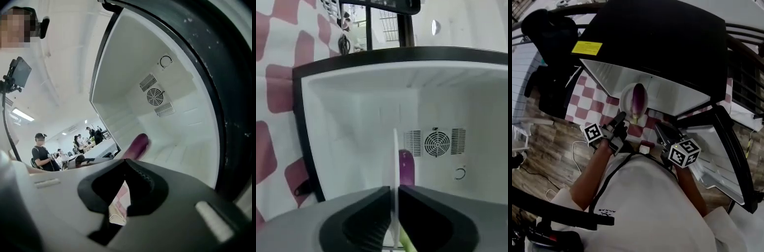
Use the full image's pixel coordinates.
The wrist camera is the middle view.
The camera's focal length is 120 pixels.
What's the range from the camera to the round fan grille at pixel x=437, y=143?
391 mm

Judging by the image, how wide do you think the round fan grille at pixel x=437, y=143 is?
85 mm

